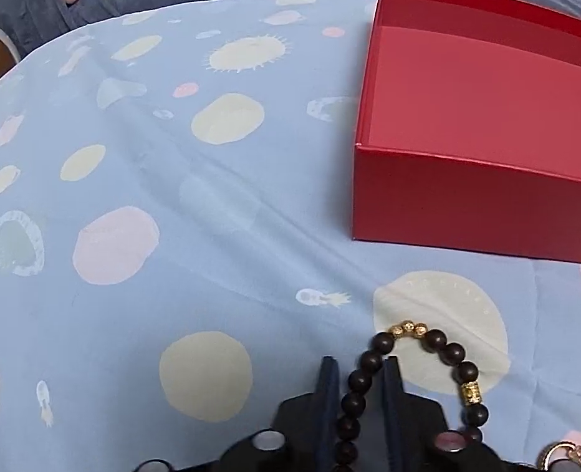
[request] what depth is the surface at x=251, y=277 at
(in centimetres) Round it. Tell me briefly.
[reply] It's about 15 centimeters away.
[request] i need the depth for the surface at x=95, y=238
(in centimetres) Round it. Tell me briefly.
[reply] Roughly 17 centimeters from the viewpoint.
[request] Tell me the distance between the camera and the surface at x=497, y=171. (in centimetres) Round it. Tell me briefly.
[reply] Looks like 11 centimeters.
